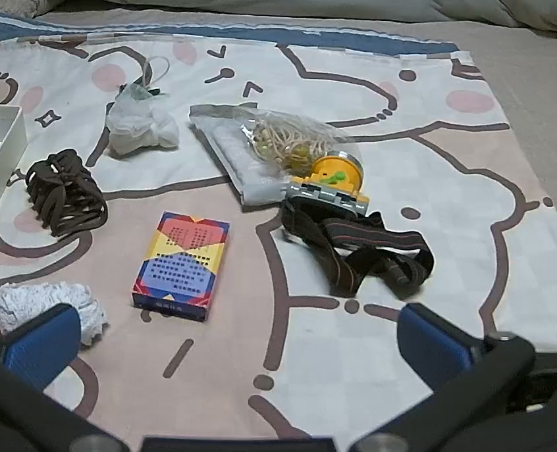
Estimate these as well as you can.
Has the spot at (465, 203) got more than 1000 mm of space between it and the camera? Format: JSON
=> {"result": false}
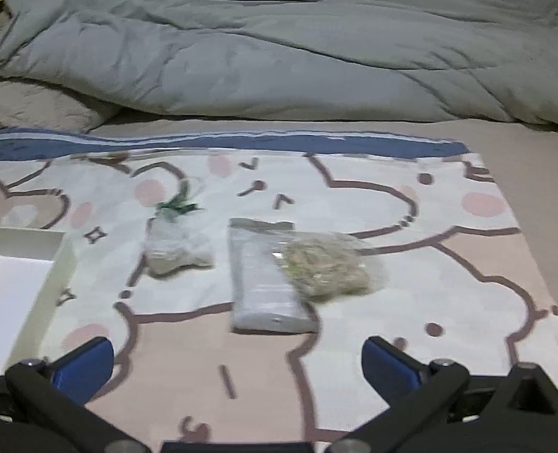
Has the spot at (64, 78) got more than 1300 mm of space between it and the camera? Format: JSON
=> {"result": false}
